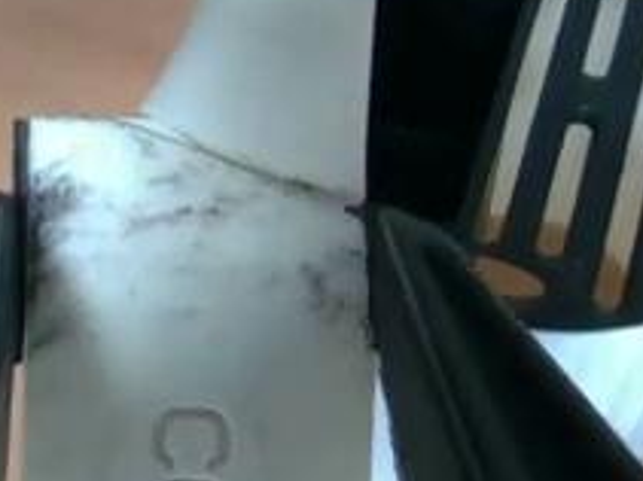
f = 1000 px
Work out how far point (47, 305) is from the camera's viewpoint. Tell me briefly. The scene depth at point (47, 305) is 12.0 centimetres.
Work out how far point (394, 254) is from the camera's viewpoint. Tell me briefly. The scene depth at point (394, 254) is 12.0 centimetres.
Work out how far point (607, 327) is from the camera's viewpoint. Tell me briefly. The scene depth at point (607, 327) is 24.2 centimetres.
